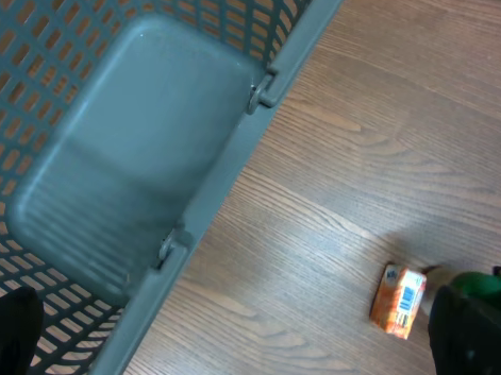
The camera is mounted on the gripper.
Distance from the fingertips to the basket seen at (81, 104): 45 cm.
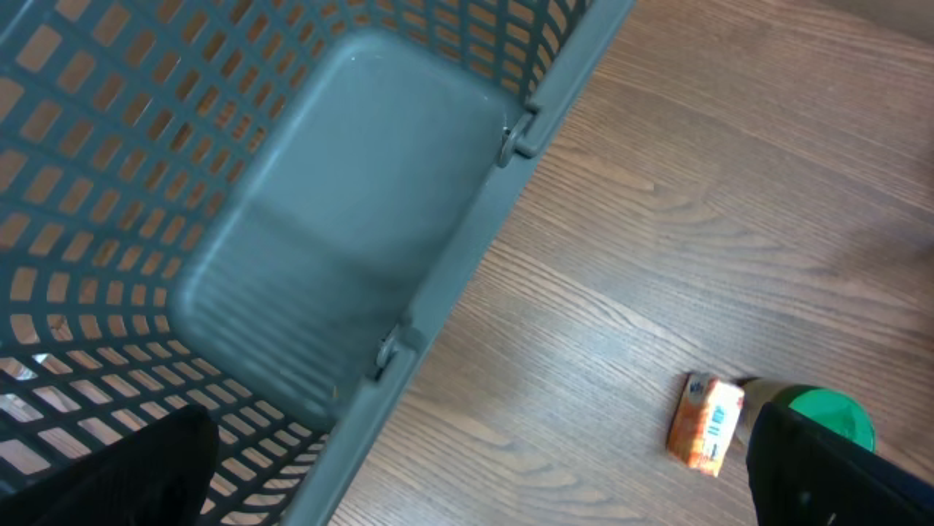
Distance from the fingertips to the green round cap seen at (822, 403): 37 cm.
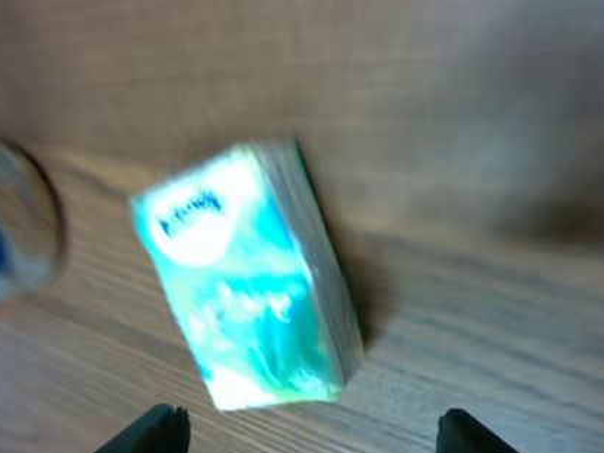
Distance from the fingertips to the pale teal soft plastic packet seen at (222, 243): 6 cm.
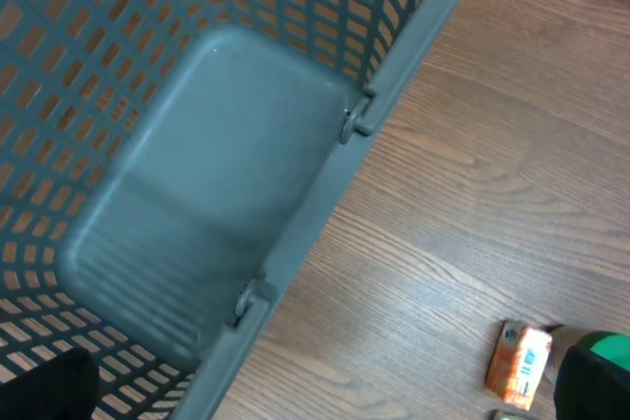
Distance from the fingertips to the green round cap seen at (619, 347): 37 cm.
